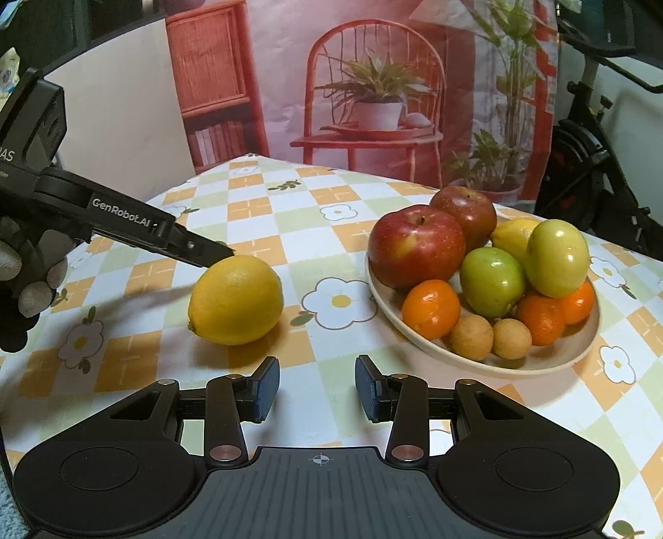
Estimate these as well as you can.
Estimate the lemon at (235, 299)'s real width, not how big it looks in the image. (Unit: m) Maybe 0.059 m.
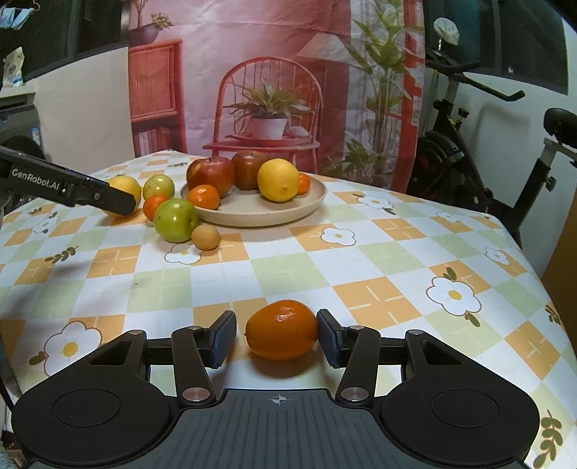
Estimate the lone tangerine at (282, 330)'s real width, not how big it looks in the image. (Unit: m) Maybe 0.038 m.
